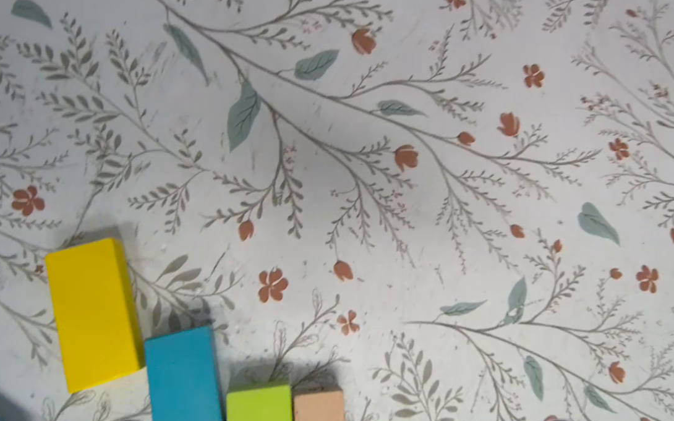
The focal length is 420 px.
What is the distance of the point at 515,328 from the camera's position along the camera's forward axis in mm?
241

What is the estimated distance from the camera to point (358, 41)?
0.258m

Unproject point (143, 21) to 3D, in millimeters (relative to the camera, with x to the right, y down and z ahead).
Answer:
(-110, -101, 237)

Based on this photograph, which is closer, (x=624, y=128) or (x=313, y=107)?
(x=313, y=107)

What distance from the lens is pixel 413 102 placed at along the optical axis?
25.7cm

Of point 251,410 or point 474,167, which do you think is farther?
point 474,167

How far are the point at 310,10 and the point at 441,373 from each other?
8.44 inches

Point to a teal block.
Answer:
[186,403]

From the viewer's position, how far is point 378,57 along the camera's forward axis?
25.9cm

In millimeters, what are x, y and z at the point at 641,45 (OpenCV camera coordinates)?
(220, -112, 297)

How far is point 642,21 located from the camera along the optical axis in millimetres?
301

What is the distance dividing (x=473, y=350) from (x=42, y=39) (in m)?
0.286

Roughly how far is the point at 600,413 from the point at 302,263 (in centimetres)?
19.1

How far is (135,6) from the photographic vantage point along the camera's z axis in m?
0.238

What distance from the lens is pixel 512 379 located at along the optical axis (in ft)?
0.771

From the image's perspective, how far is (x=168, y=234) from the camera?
0.720ft

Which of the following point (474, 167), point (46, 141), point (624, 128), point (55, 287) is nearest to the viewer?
point (55, 287)

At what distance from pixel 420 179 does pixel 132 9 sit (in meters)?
0.190

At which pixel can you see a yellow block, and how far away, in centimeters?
(91, 315), 19.4 centimeters
